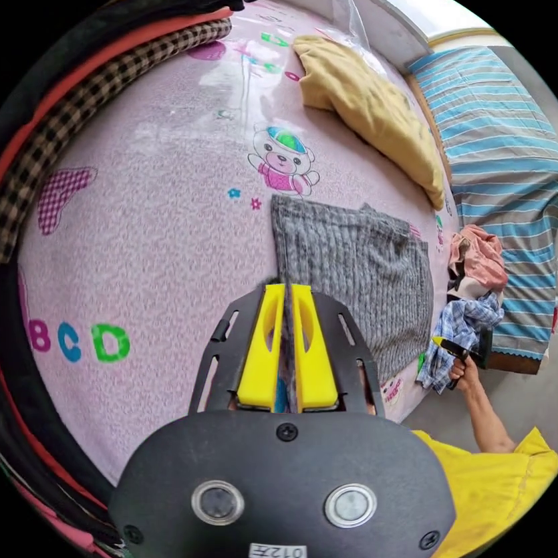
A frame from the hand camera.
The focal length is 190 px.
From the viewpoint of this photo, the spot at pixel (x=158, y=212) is fifteen centimetres away.
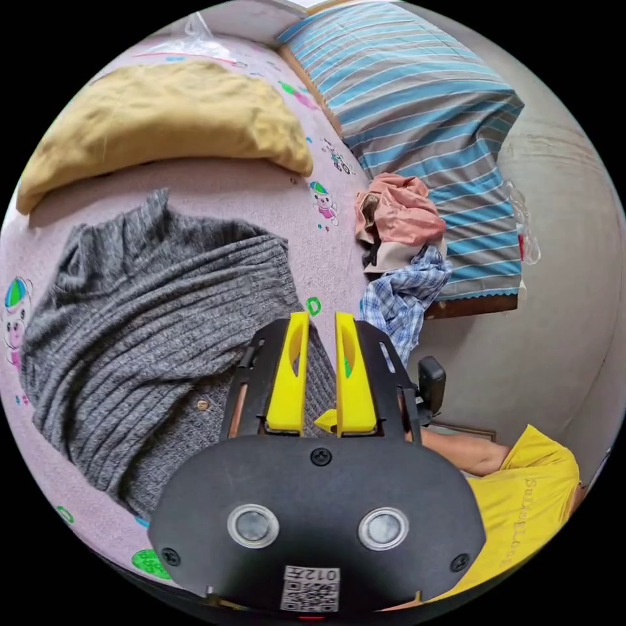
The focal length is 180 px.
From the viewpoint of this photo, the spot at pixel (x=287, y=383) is eight centimetres away.
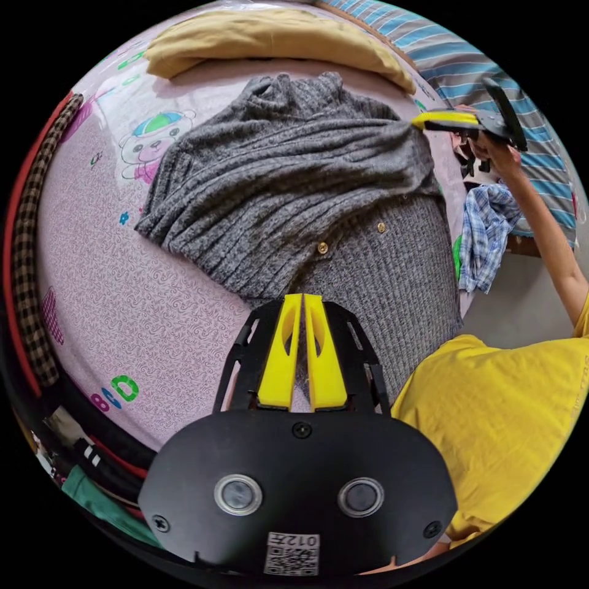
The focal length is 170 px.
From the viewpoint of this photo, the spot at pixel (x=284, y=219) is fifteen centimetres away.
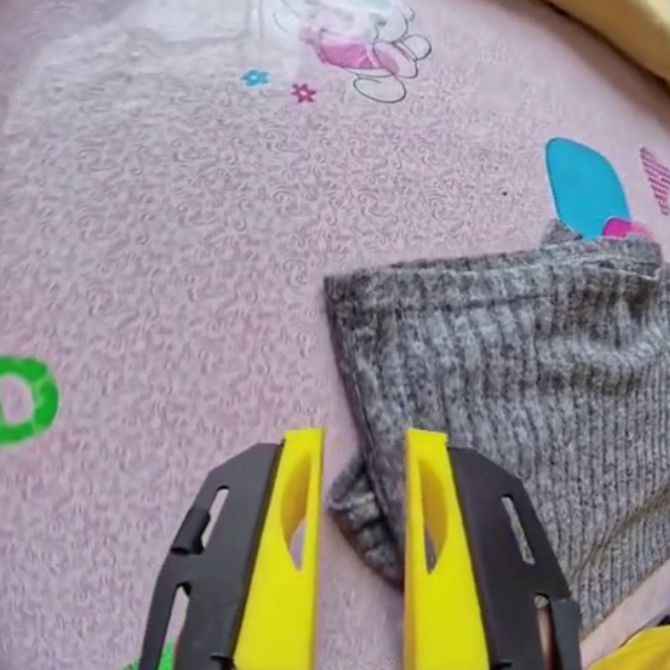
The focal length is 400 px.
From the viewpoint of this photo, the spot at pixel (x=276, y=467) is ten centimetres away.
